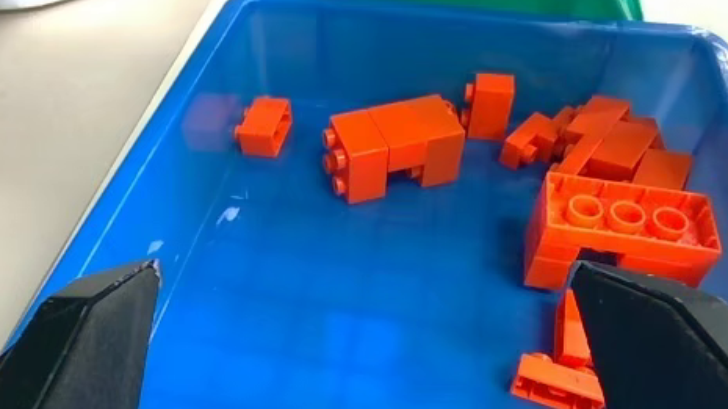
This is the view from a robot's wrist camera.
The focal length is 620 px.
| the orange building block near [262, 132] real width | 2cm |
